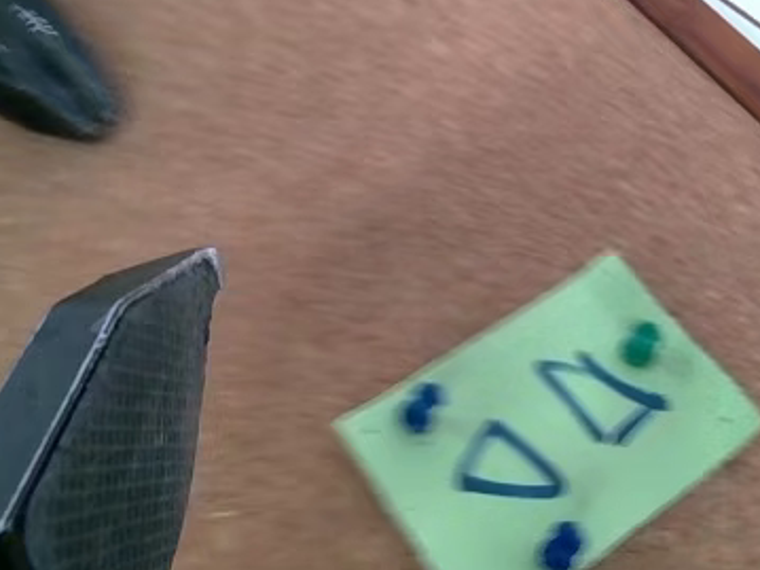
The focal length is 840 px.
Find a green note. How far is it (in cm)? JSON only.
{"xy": [551, 433], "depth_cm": 18.1}
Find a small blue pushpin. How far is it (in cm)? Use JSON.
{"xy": [562, 549], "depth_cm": 16.6}
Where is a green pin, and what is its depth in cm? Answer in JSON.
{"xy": [640, 344], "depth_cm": 19.0}
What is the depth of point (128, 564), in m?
0.071
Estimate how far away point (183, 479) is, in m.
0.086
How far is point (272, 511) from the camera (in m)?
0.170
